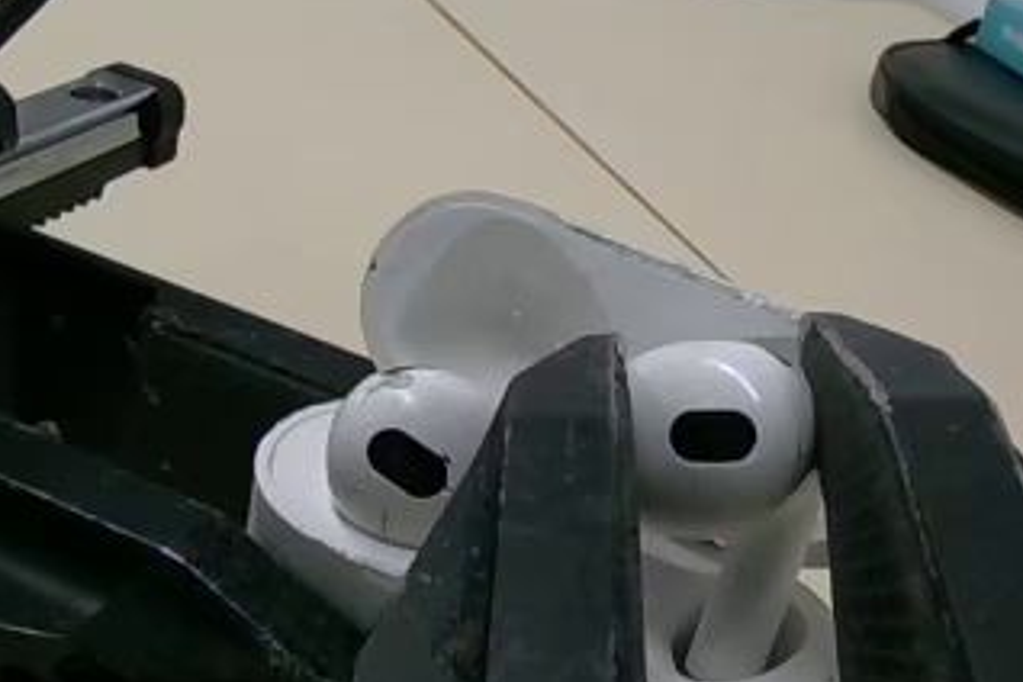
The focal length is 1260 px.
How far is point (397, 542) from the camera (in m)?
0.104
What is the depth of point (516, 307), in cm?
10.6
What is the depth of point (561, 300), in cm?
10.5
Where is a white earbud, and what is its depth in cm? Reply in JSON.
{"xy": [722, 416], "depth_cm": 9.2}
